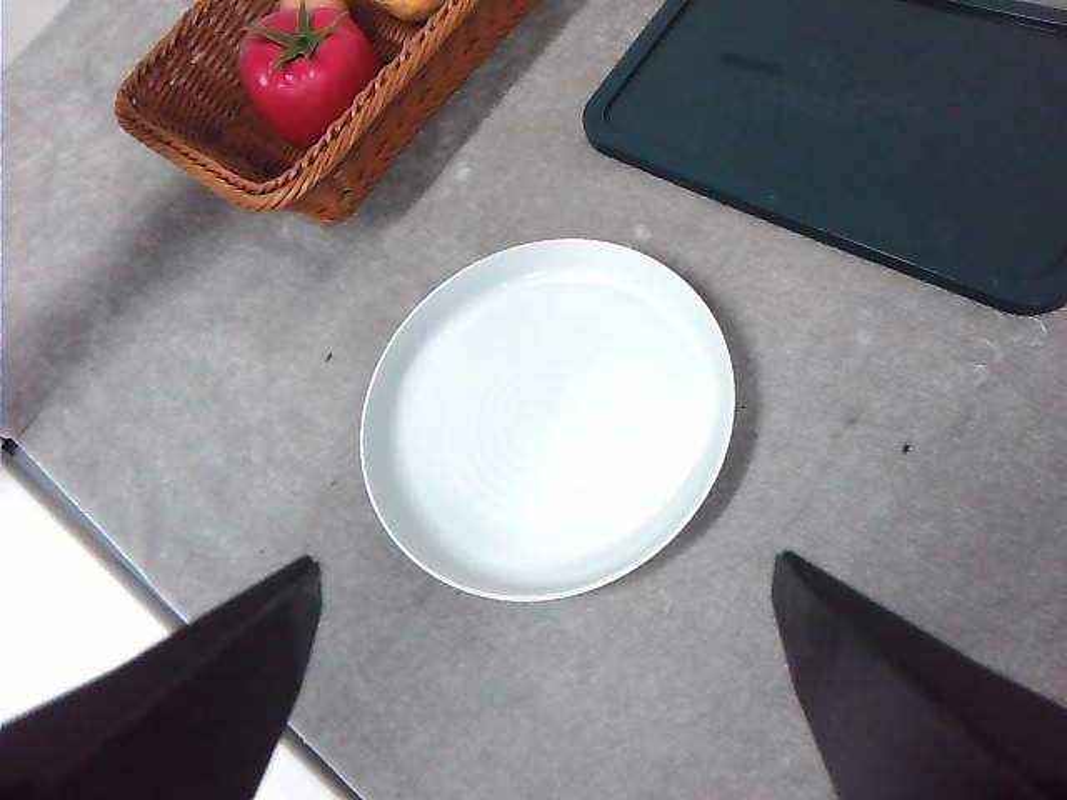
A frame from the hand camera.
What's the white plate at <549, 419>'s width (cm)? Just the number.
18.5
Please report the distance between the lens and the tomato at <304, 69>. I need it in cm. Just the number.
44.7
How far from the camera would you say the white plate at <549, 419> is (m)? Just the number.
0.371
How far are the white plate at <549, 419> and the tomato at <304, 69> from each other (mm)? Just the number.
263
